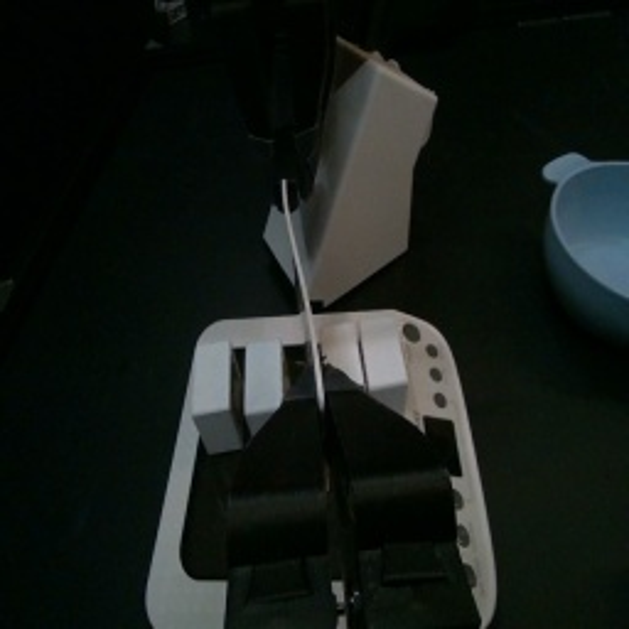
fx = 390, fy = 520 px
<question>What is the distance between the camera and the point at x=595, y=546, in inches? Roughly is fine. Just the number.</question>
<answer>8</answer>
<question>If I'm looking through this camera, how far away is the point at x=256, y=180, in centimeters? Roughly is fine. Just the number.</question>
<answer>40</answer>
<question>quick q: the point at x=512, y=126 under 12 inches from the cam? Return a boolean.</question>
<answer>false</answer>
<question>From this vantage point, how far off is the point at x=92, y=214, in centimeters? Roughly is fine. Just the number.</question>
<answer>39</answer>
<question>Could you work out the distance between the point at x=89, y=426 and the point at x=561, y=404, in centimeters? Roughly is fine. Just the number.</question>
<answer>32</answer>
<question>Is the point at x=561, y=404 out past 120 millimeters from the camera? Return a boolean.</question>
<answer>true</answer>
